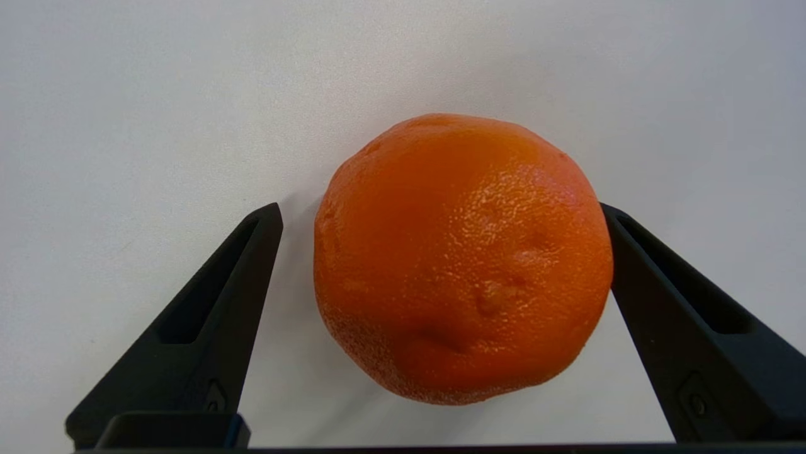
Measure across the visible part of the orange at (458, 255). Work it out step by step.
Real span ~ 6.2 cm
Endpoints: (316, 297), (603, 214)
Span in pixels = sqrt((603 - 316)**2 + (297 - 214)**2) = 299 px
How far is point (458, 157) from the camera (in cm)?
7.9
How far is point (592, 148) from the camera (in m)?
0.15
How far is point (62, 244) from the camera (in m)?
0.13
